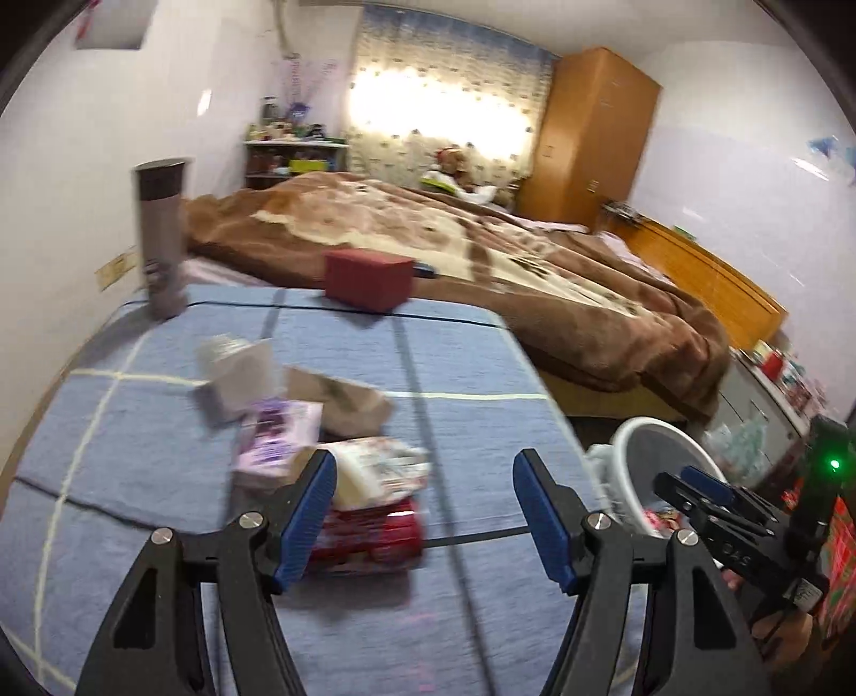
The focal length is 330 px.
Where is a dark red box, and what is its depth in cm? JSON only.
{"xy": [375, 281], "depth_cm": 39.4}
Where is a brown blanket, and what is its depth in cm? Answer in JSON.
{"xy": [589, 317], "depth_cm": 72.5}
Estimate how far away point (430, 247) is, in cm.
89.0
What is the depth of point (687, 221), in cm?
128.4
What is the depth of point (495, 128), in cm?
205.2
